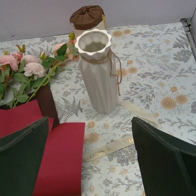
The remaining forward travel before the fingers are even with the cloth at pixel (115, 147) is 9.6 cm.
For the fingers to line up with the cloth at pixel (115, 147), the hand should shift 6.6 cm to the right.
